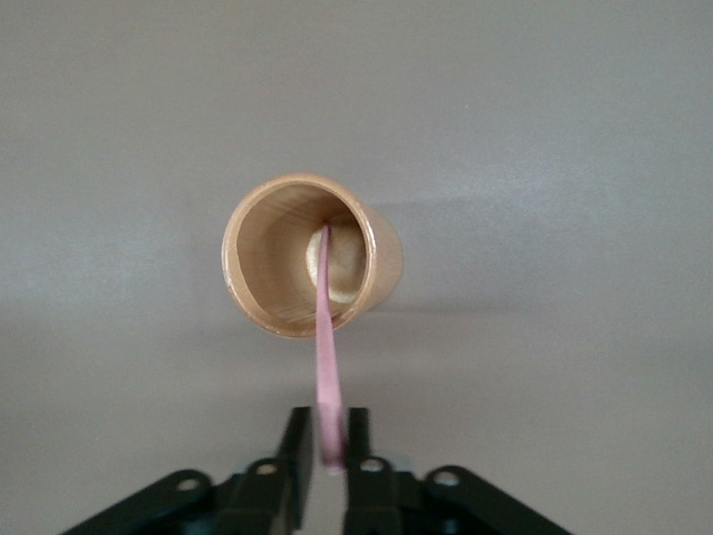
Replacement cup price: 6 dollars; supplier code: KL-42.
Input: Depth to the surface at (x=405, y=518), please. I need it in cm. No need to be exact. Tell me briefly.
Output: 10 cm, roughly.
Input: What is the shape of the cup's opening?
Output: Round
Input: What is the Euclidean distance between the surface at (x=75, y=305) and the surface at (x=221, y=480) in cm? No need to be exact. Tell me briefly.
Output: Looks like 20 cm.
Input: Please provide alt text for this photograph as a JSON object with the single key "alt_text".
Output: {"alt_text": "A robotic gripper holds a slender pink item whose far end reaches into a light brown cup on a plain grey surface."}
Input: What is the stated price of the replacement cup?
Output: The stated price of the replacement cup is 6 dollars.
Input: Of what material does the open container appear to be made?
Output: The container appears to be made of wood.
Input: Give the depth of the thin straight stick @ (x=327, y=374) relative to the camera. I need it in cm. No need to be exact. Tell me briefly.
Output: Roughly 18 cm from the viewpoint.
